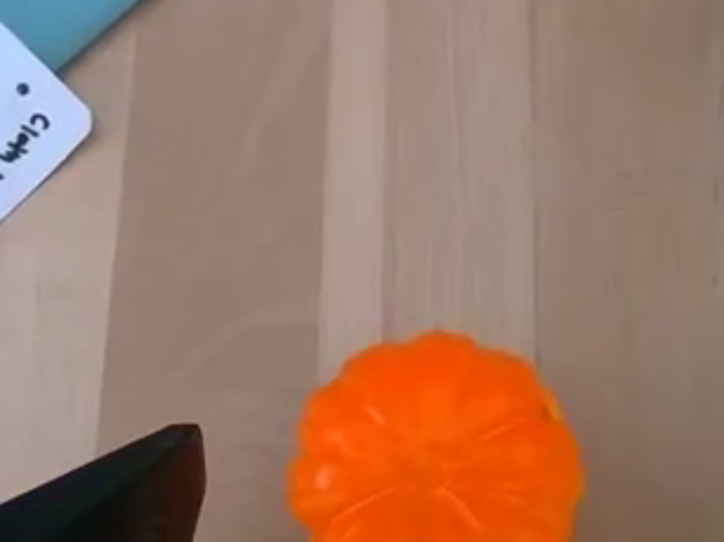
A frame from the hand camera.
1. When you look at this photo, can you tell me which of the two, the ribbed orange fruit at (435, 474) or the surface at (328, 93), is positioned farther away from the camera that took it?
That would be the surface at (328, 93).
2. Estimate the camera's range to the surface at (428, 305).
Estimated at 160 mm.
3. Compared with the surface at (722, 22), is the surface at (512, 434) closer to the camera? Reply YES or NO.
YES
